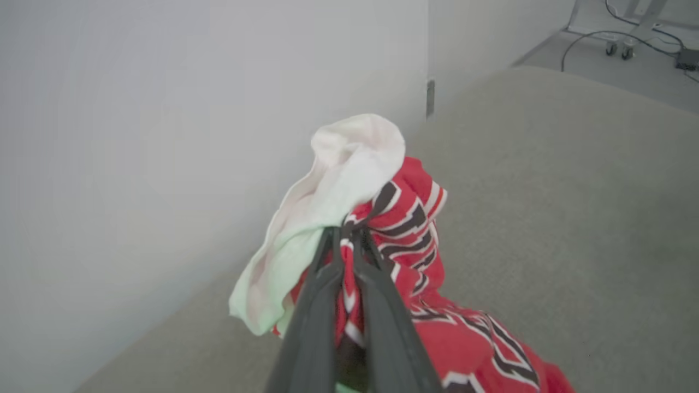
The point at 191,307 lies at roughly thirty-four centimetres from the camera.
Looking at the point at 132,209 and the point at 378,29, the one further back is the point at 378,29.
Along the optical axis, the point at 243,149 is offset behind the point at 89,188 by ten centimetres.
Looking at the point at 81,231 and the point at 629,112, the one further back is the point at 629,112.
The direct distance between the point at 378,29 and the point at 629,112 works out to forty-five centimetres.
